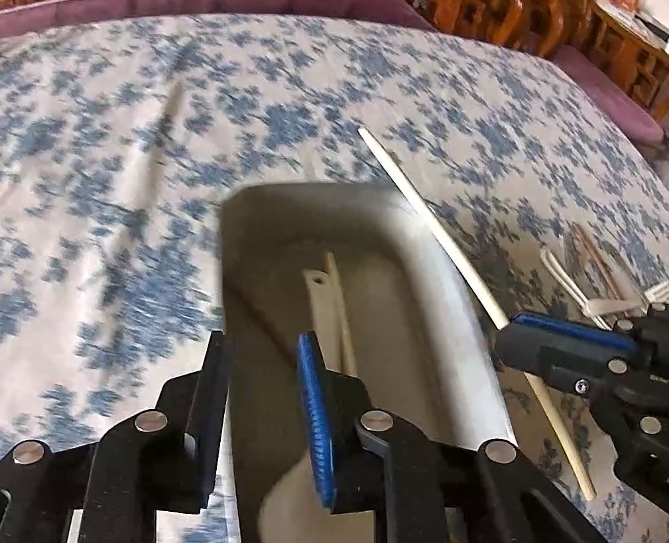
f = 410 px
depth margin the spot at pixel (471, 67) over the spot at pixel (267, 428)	32.3 cm
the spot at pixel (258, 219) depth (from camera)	22.9 cm
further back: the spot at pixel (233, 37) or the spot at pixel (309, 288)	the spot at pixel (233, 37)
